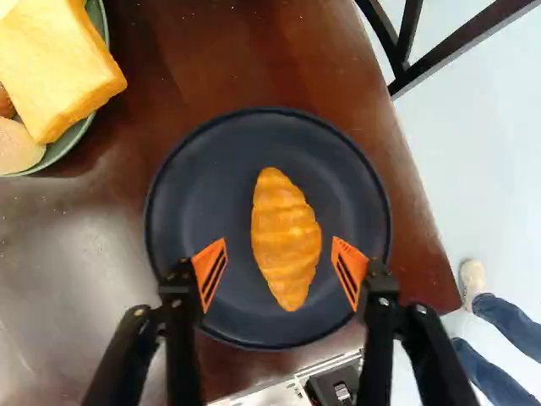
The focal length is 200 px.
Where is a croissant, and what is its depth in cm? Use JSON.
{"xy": [286, 232], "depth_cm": 17.7}
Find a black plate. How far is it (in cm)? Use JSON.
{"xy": [201, 189], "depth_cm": 21.8}
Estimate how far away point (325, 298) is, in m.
0.23
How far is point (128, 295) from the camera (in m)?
0.24
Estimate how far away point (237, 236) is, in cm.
22.6
